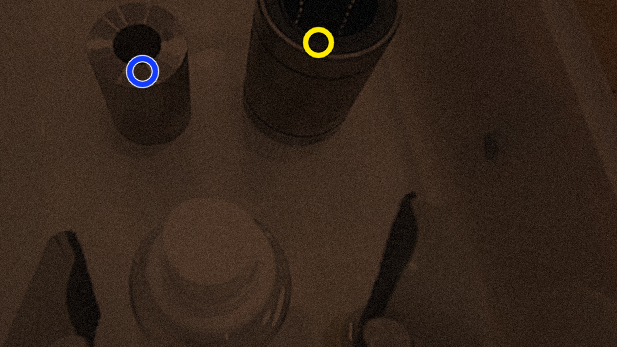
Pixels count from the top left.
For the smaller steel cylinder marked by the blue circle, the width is 3 cm.
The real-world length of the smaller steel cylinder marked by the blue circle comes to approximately 6 cm.
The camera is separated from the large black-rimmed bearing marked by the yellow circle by 16 cm.
